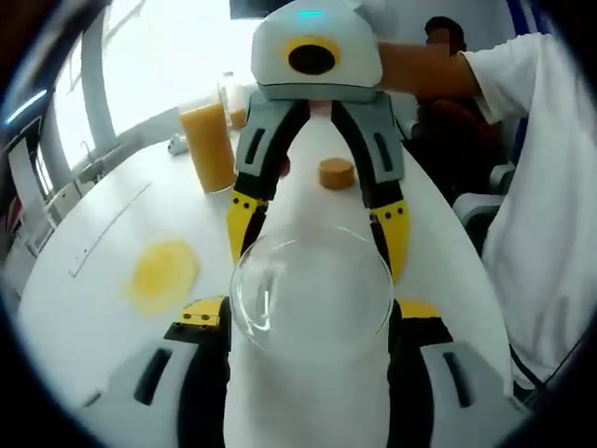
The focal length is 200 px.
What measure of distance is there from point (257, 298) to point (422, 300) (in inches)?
5.05

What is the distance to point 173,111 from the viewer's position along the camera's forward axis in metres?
1.041

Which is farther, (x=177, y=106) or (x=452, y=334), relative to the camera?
(x=177, y=106)

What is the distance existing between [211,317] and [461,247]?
0.223 metres

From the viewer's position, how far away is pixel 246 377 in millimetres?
93

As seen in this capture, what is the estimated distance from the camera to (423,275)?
142 mm

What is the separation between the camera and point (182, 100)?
100.5 cm

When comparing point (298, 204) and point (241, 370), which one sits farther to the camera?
point (298, 204)

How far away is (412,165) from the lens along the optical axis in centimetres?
29.9

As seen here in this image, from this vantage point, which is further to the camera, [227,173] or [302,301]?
[227,173]

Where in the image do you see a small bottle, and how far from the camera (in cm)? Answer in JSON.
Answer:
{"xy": [234, 98], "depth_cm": 54.9}

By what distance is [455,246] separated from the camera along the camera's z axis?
0.159 meters

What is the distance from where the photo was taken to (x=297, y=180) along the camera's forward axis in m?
0.283

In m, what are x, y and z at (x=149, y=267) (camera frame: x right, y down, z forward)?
(-0.178, 0.062, 0.168)

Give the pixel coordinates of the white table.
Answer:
(104,280)

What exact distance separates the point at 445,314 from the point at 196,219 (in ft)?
0.944

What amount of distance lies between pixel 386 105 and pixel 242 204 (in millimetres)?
121

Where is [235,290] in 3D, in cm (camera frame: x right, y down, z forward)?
(-5.3, 5.9, 13.7)

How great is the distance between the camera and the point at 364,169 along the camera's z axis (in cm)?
12.5
